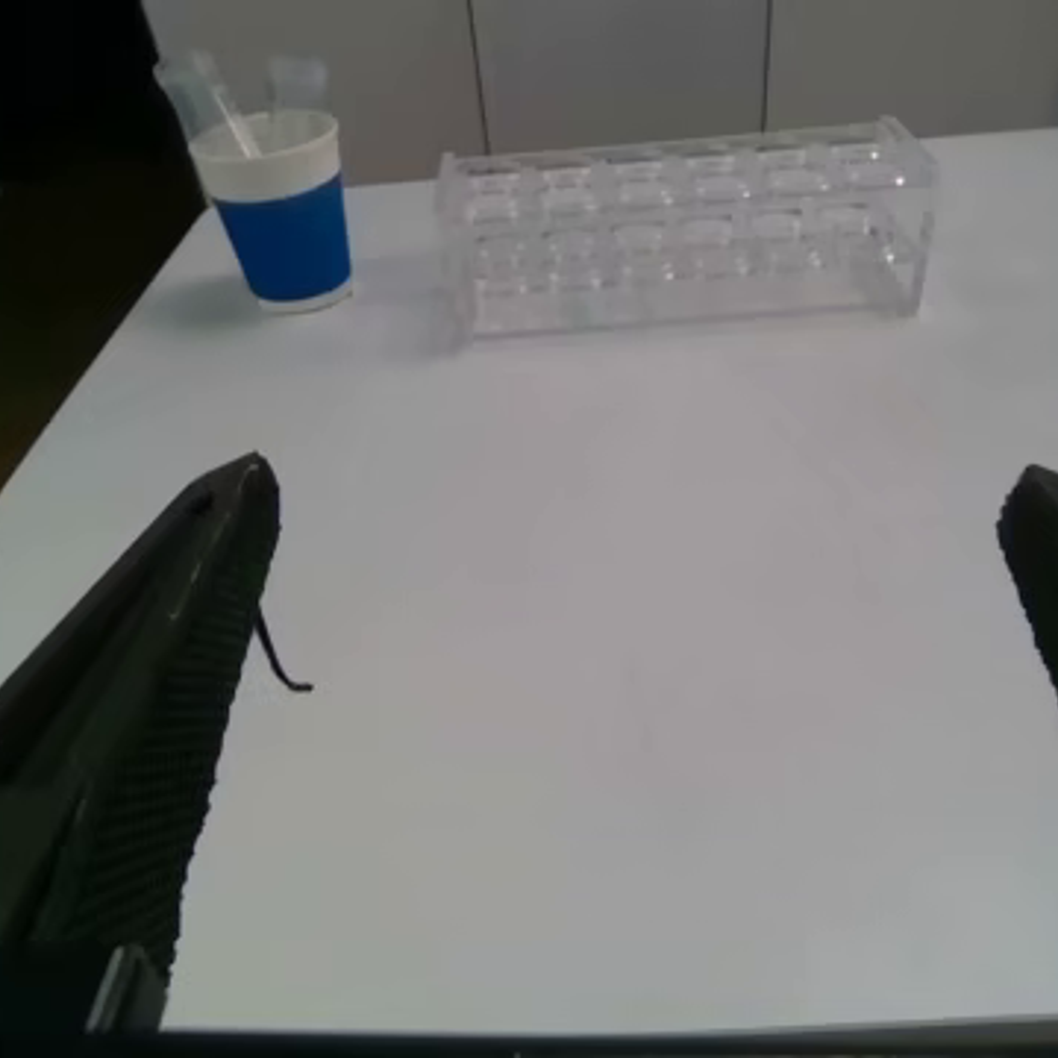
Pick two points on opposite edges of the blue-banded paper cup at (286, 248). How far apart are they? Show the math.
Physical size ≈ 8.7 cm
Edge pixels: (267, 153), (300, 311)
Size in pixels = sqrt((300 - 267)^2 + (311 - 153)^2) = 161 px
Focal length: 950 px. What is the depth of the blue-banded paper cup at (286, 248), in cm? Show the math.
Distance from the camera = focal length * physical size / size in pixels = 950 * 8.7 / 161 = 51.3 cm
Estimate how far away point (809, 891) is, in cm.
25.7
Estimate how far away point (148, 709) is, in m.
0.082
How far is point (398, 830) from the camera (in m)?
0.282
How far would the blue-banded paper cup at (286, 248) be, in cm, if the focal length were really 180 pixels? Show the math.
Distance from the camera = focal length * physical size / size in pixels = 180 * 8.7 / 161 = 9.7 cm
